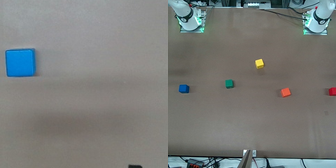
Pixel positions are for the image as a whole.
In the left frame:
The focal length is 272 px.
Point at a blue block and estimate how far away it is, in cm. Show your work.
Pixel: (20, 62)
Edge pixels: (6, 63), (36, 62)
Span in the image = sqrt((36 - 6)^2 + (63 - 62)^2) = 30 px
Real span ≈ 5.5 cm
Depth = focal length * real span / span in the image = 272 * 5.5 / 30 = 49.9 cm
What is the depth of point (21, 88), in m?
0.556
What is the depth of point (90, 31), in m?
0.540
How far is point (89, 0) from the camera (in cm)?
53.1
